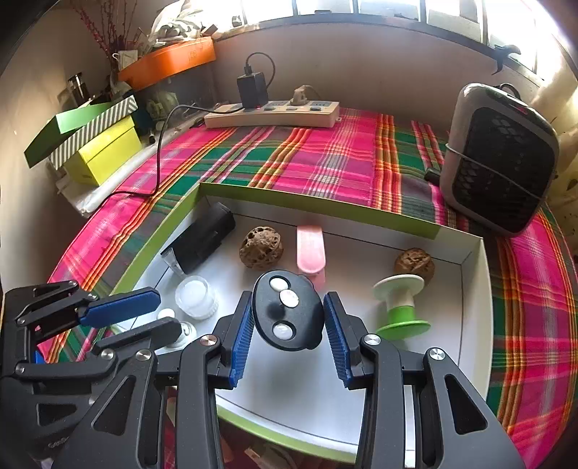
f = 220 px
**distance camera the spot at pixel x=178, y=224**
17.6 centimetres

**how far apart the spot at pixel x=358, y=236 and the spot at pixel x=293, y=406**
12.7 centimetres

**If I'm looking through this camera, how far away is the spot at pixel x=345, y=108?**
37.7 centimetres

**So how far away from us is the spot at pixel x=358, y=236 in this picture?**
16.4 centimetres

**Is the spot at pixel x=236, y=187 farther from the camera than the spot at pixel x=448, y=306, or is it the other way around?**
the spot at pixel x=236, y=187

**For the spot at pixel x=293, y=406 and the spot at pixel x=456, y=117, which is farther from the camera?**
the spot at pixel x=456, y=117

